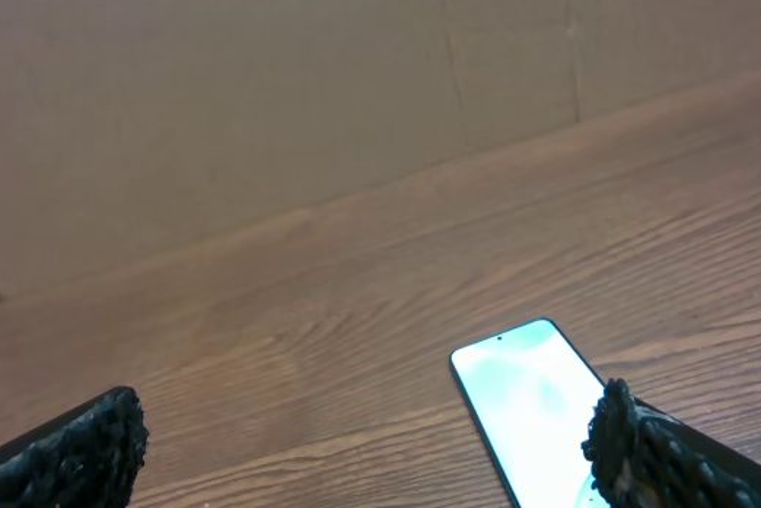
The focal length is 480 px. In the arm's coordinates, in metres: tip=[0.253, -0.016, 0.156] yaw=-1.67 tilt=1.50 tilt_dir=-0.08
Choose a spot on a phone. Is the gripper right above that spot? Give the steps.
Phone: pixel (531, 386)
Spot straight below the gripper: below the picture
Offset right in the picture ≈ 0.055 m
Offset up in the picture ≈ 0.137 m
Picture right, in the arm's axes = (cos(yaw), sin(yaw)) = (cos(-1.67), sin(-1.67)) = (-0.099, -0.995)
Picture up, in the arm's axes = (-sin(yaw), cos(yaw)) = (0.995, -0.099)
Move = offset right × picture right + offset up × picture up = 0.055 × (-0.099, -0.995) + 0.137 × (0.995, -0.099) = (0.131, -0.068) m
Target = tip + move = (0.253, -0.016) + (0.131, -0.068) = (0.384, -0.084) m
Length of the move = √(0.131² + (-0.068)²) = 0.148 m
Lined up (within 0.02 m)? 0.148 ≥ 0.02, so no
